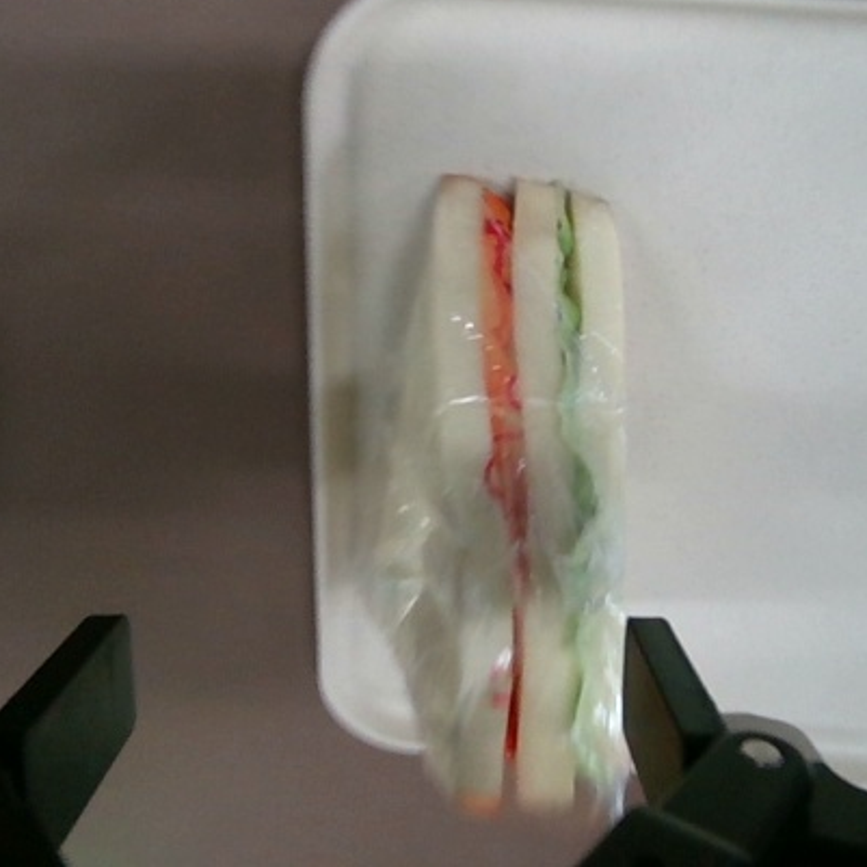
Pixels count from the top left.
[request] Determine the left-right offset of the triangular white-bread sandwich seen at column 528, row 502 from the fingertips. In millimeters, please.
[reply] Right by 31 mm.
[request] In the picture from the camera on the wrist, what's the up/down difference between the triangular white-bread sandwich seen at column 528, row 502 and the gripper's direction line? In millimeters, please.
[reply] Up by 14 mm.
[request] Work out how far the triangular white-bread sandwich seen at column 528, row 502 is from the camera's viewpoint. In millimeters, please.
[reply] About 194 mm.
